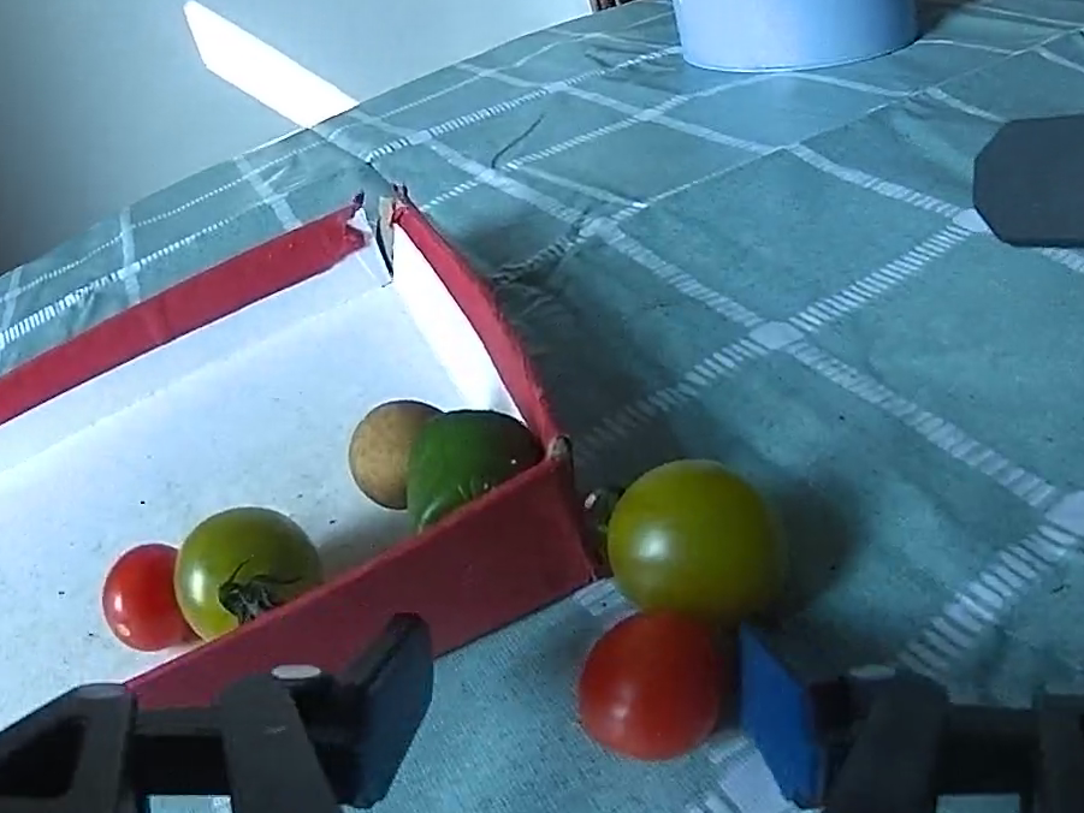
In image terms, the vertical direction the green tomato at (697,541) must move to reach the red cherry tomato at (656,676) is down.
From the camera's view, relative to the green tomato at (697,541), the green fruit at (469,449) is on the left.
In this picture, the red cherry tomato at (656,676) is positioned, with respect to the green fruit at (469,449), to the right.
